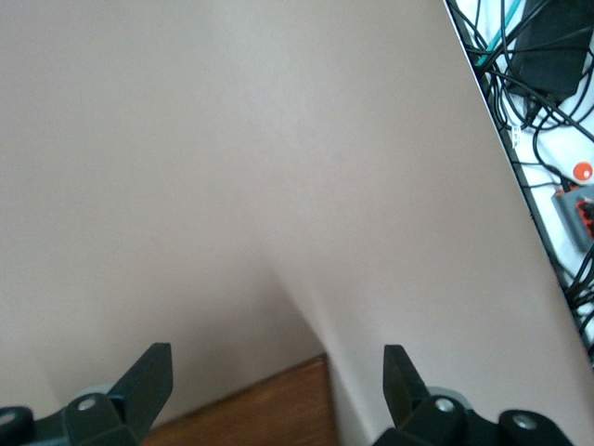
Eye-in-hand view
Q1. From the wrist cam's point of view, where is the box at column 270, row 413 relative to the gripper's aim, horizontally and vertically?
A1. 1.0 in to the left, 7.5 in down

Q2. If the end effector travels 6.1 in straight along where it's pointed, does it stop short of the box at column 270, row 413? Yes or no?
A2. yes

